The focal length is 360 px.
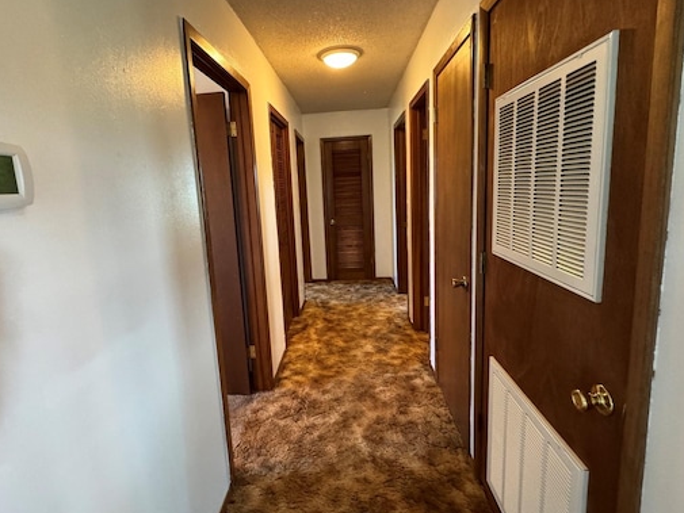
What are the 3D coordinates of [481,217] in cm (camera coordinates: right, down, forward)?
(55, -16, 145)

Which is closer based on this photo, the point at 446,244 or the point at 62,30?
the point at 62,30

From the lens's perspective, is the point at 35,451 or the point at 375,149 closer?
the point at 35,451

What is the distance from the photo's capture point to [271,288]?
2.72m

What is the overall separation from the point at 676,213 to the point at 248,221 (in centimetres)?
198

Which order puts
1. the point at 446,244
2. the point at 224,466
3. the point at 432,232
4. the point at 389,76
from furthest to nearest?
the point at 389,76, the point at 432,232, the point at 446,244, the point at 224,466

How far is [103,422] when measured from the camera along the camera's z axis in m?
0.85

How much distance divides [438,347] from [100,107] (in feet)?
7.26

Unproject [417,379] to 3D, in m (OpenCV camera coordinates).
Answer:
(0.52, 0.86, 2.59)

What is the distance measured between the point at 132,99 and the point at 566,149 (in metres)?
1.18

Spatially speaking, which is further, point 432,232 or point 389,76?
point 389,76

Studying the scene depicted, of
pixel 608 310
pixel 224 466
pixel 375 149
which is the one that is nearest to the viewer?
pixel 608 310

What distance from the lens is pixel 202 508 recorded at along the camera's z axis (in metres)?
1.39

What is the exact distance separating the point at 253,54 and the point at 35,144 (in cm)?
200

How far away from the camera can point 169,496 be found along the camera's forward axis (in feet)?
3.78

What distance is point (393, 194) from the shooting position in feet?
13.9

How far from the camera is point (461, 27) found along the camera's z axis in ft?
5.18

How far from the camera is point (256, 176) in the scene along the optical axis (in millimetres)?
2343

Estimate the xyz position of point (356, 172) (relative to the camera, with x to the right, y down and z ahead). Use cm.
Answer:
(19, -117, 488)

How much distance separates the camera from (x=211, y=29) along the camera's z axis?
160 cm

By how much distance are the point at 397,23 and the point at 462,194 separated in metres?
1.29

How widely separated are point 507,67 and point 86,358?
4.85ft

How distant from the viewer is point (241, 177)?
7.14 ft
